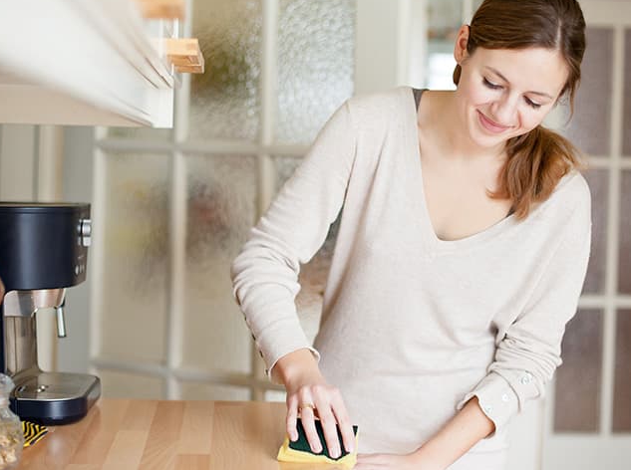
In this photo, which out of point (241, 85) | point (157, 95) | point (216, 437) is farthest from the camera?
point (241, 85)

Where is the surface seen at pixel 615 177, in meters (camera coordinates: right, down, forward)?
(0.88, -0.17, 2.72)

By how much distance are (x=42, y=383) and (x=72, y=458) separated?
28 cm

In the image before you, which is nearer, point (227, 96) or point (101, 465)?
point (101, 465)

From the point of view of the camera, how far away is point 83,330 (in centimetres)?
247

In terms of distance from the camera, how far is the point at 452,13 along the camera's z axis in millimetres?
2672

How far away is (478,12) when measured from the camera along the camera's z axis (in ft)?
4.65

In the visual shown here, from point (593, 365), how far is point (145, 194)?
4.69 feet

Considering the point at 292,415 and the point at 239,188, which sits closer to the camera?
the point at 292,415

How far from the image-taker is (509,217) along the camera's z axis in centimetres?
153

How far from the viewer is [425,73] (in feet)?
8.91

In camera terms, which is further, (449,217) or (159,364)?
(159,364)

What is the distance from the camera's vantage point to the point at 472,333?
154cm

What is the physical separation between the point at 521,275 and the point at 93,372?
1.35 meters

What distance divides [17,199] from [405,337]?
1.26 meters

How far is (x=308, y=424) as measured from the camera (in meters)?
1.22

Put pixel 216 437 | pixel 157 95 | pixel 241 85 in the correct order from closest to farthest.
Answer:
1. pixel 157 95
2. pixel 216 437
3. pixel 241 85

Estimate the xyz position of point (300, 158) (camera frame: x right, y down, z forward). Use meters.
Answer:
(-0.04, -0.19, 2.35)

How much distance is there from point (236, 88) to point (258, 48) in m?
0.12

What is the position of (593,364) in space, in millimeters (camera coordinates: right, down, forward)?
(837, 391, 2800)

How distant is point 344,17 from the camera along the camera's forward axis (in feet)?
7.58

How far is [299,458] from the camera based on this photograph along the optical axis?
1.23 meters

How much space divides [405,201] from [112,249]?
1.14 m
